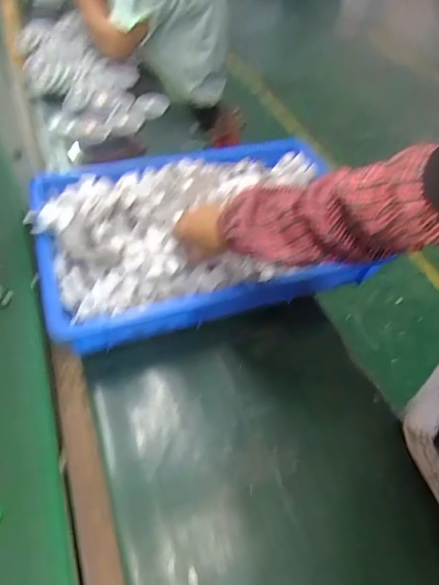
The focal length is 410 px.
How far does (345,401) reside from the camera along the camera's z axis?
58.3cm

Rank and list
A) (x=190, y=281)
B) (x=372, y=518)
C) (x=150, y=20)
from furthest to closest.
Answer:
1. (x=150, y=20)
2. (x=190, y=281)
3. (x=372, y=518)

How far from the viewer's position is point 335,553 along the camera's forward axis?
47.9cm

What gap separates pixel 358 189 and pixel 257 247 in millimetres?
134

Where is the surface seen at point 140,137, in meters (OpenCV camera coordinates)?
(-0.189, -0.369, 0.974)

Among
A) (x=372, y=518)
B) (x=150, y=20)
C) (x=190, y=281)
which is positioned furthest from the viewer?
(x=150, y=20)

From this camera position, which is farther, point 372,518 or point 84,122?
point 84,122

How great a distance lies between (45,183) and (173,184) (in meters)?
0.24

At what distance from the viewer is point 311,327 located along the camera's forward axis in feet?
2.16

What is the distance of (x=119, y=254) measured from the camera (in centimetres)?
65.7

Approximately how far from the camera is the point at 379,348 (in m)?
1.52

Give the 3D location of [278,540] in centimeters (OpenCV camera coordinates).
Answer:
(7.0, 29.2, 48.3)

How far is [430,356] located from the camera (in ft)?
5.07

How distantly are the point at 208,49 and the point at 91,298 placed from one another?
2.534 feet

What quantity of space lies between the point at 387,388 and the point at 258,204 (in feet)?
4.02

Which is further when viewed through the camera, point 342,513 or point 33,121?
point 33,121

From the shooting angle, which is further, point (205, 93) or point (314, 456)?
point (205, 93)

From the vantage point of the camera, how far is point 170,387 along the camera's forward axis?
1.907ft

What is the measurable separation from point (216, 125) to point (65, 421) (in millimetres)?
1086

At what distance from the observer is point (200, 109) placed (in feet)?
3.92

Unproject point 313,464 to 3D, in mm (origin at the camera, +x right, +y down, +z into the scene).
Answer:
(123, 225, 537)

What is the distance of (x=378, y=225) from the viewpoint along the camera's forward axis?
0.42m

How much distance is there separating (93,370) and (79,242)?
20.6 centimetres
